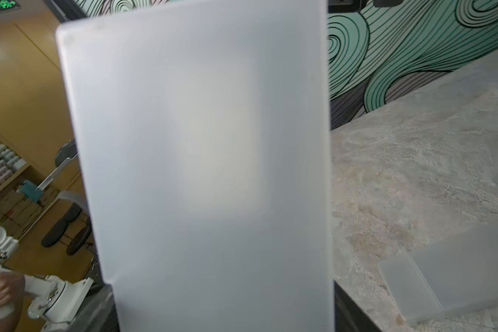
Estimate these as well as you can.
[request] Report the horizontal and vertical correction that brings the gripper in line with the shelved frosted case at [196, 82]. (Unit: centimetres)
[reply] left 0.6 cm / up 7.4 cm
